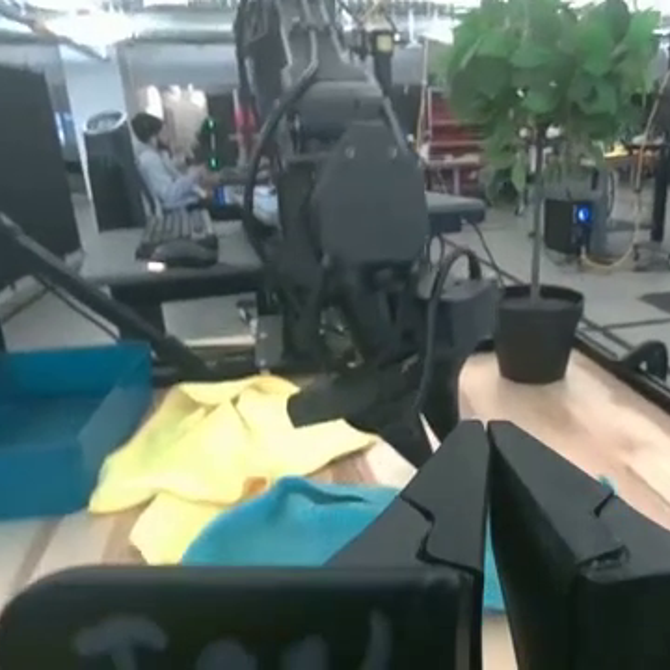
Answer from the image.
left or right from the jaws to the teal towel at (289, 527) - Left.
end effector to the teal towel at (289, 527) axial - 28.1cm.
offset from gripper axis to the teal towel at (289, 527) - Left 11.5cm, then down 23.7cm.
